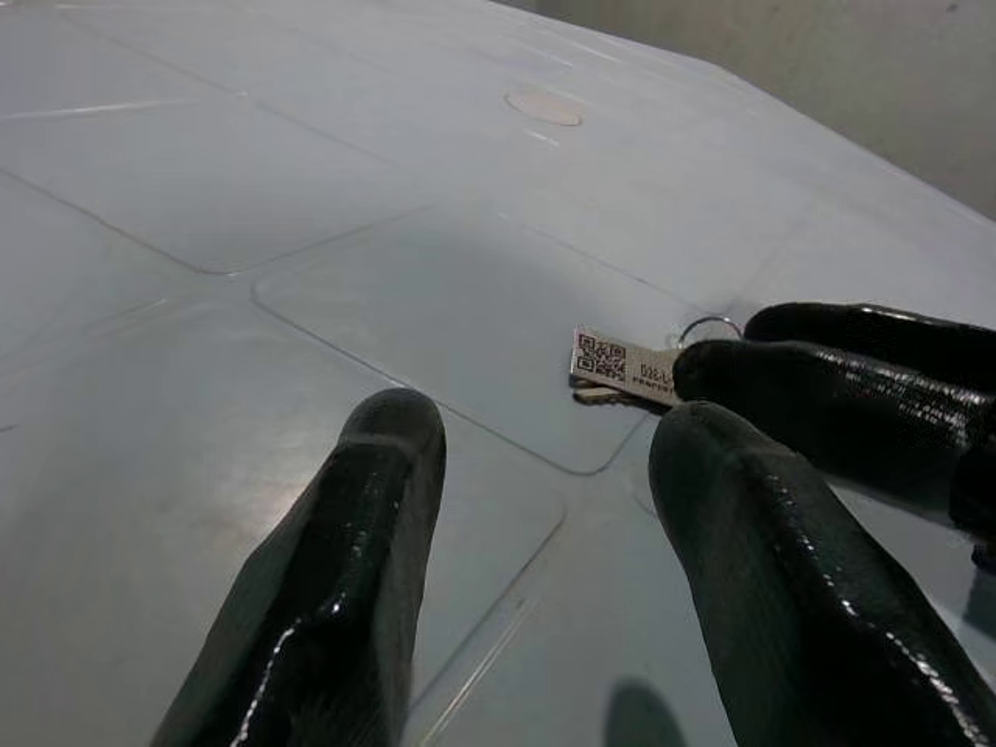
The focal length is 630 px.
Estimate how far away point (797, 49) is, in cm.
86.5
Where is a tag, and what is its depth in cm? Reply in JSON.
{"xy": [634, 369], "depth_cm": 18.8}
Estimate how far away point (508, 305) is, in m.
0.201
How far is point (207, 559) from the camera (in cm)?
10.7
